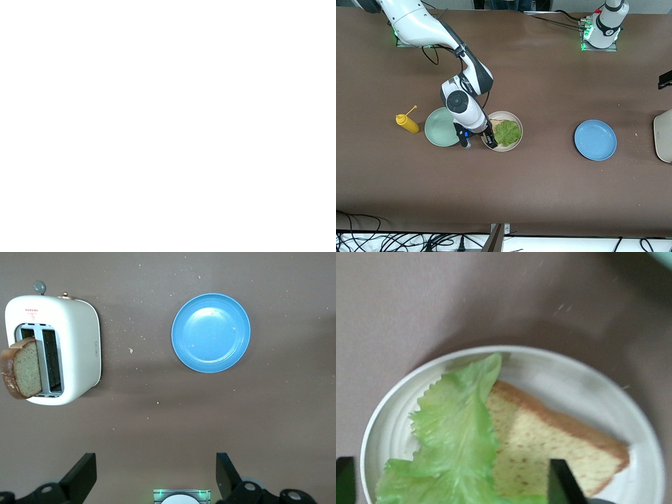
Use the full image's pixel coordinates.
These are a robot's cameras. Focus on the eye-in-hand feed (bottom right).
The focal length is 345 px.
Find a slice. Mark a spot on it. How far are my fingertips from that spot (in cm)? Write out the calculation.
Where the fingertips would meet: pixel (456, 468), depth ≈ 16.4 cm
Slice: pixel (547, 448), depth ≈ 22.3 cm
Forward = object depth − fingertip depth = 22.3 − 16.4 = 5.9 cm
Right of the fingertips ≈ 5.5 cm
Down from the fingertips ≈ 0.9 cm
Distance = √(forward² + right² + down²) = √(5.9² + 5.5² + 0.9²) = 8.1 cm
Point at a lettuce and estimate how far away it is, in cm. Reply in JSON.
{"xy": [453, 475], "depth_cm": 21.3}
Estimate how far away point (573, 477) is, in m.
0.130
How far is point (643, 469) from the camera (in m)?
0.222
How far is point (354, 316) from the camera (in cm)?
23.5
